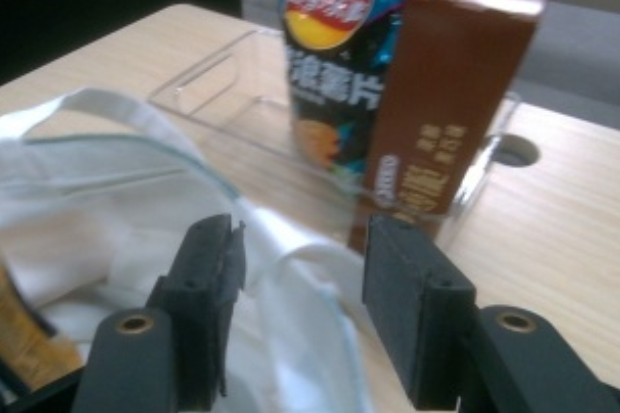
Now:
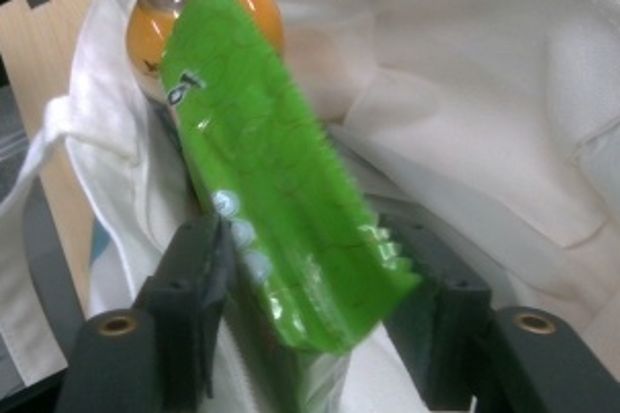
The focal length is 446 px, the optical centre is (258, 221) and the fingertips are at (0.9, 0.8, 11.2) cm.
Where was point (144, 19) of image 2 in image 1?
out of view
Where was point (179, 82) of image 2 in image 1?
out of view
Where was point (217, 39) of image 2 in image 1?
out of view
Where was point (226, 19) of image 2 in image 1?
out of view
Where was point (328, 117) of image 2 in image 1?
[93, 280]
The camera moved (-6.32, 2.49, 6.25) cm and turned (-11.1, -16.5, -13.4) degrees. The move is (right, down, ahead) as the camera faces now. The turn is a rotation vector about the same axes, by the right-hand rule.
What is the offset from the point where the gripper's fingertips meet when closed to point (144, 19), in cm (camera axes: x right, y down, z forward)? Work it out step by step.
In image 1: out of view, so can't triangulate
Depth by eye ≈ 15.0 cm
Right of the camera = (x − centre x) × depth / focal length = (144 − 258) × 15.0 / 446 = -3.8 cm
Down from the camera = (y − centre y) × depth / focal length = (19 − 221) × 15.0 / 446 = -6.8 cm
From the fingertips = (right, down, depth) − fingertips = (-3.8, -6.8, 15.0) − (0.9, 0.8, 11.2) = (-4.7, -7.6, 3.8) cm
If I closed now, would that point be between the fingertips? no
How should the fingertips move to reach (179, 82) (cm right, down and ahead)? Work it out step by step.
In image 1: out of view, so can't triangulate
Depth by eye ≈ 12.7 cm
Right of the camera = (x − centre x) × depth / focal length = (179 − 258) × 12.7 / 446 = -2.2 cm
Down from the camera = (y − centre y) × depth / focal length = (82 − 221) × 12.7 / 446 = -4.0 cm
From the fingertips = (right, down, depth) − fingertips = (-2.2, -4.0, 12.7) − (0.9, 0.8, 11.2) = (-3.1, -4.8, 1.5) cm
If I closed now, would that point be between the fingertips? no
